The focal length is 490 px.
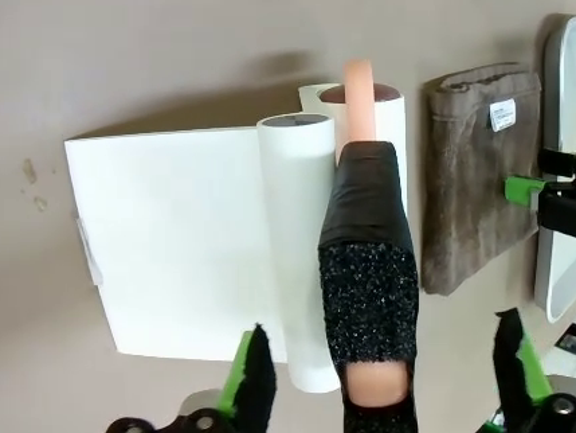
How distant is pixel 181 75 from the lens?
21.4 cm

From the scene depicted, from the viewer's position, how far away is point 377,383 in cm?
11.5

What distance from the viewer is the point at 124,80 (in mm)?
198

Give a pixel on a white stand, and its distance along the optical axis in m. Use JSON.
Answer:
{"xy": [175, 246], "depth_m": 0.193}

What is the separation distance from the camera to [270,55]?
240 millimetres

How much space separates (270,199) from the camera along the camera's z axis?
0.164 meters

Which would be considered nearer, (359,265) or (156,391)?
(359,265)

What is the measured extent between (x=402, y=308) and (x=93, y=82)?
6.20 inches

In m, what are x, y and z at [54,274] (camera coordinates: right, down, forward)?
(-0.104, 0.027, 0.198)

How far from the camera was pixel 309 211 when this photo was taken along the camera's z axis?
161mm

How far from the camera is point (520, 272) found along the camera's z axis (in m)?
0.488

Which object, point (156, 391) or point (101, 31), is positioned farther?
point (156, 391)

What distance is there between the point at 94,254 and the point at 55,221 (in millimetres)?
23

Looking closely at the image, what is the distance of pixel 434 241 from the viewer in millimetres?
353

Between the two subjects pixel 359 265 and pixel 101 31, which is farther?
pixel 101 31

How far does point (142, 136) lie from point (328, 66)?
0.420 feet

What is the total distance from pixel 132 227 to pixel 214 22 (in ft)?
0.336

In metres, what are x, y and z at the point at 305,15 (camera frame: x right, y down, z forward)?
(0.008, -0.107, 0.247)
